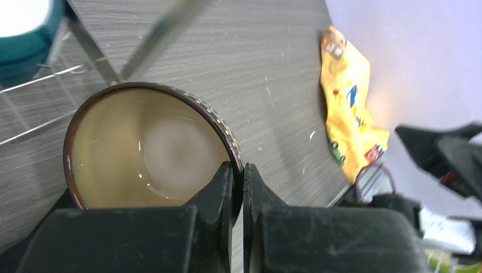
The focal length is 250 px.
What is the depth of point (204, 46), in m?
0.371
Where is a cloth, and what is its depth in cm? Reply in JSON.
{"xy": [358, 140], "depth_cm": 55.5}
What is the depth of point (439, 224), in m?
0.459
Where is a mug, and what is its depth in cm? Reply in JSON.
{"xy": [149, 143], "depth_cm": 17.0}
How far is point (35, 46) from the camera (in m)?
0.161
